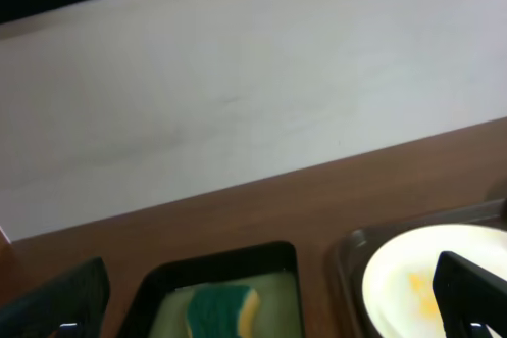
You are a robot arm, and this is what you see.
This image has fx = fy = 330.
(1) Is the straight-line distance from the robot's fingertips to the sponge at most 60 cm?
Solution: yes
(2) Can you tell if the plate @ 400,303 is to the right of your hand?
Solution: yes
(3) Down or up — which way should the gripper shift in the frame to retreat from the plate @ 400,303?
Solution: up
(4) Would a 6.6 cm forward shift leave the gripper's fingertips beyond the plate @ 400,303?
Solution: no
